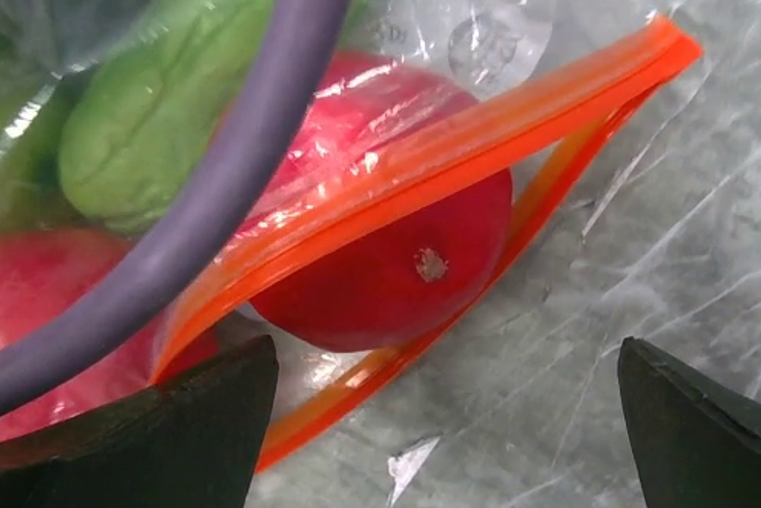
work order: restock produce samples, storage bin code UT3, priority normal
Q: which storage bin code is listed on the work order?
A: the storage bin code listed is UT3.
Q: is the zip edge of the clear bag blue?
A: no, it's orange
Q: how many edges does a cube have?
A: twelve edges
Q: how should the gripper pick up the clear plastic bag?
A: pinch it gently near the rim and keep the opening facing up so nothing rolls out.
Q: how far ahead along the gripper direction is the red fruit seen at <379, 272>
Use a full sentence.
A: The along-axis distance from the fingertips to the red fruit seen at <379, 272> works out to 0.006 m.
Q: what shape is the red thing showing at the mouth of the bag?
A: it's rounded, a bit like a ball.
